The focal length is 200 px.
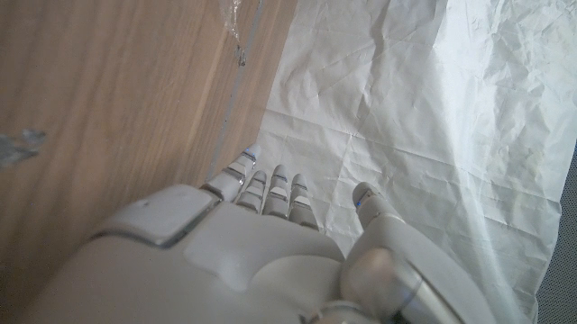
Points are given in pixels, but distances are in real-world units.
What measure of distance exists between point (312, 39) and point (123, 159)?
564 mm

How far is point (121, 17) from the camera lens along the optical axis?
10.5 cm

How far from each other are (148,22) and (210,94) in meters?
0.103

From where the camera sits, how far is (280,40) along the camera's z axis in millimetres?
497

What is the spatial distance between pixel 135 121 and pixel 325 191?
0.467 meters

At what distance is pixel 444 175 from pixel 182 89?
0.588m

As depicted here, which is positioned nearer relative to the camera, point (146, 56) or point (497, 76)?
point (146, 56)

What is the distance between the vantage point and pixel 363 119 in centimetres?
53.1

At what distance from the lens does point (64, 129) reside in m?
0.094

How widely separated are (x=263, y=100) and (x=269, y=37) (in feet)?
0.464

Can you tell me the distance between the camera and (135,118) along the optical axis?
133mm

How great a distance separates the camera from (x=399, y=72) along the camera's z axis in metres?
0.506

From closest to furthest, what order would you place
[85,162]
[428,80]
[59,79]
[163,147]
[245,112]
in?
[59,79]
[85,162]
[163,147]
[245,112]
[428,80]

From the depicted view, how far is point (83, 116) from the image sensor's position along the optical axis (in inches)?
3.98

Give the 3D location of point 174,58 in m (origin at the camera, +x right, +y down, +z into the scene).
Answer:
(-0.089, -0.078, 0.152)

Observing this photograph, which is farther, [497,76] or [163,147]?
[497,76]

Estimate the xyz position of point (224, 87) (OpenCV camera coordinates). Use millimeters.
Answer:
(-86, -95, 251)

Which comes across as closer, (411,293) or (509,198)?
(411,293)

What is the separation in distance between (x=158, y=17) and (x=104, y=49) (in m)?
0.043

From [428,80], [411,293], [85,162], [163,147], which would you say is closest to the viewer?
[411,293]

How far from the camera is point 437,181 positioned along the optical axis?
0.511m

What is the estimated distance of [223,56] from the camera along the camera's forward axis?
0.226 metres

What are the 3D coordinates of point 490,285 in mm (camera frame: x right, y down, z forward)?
(531, 289, 536)
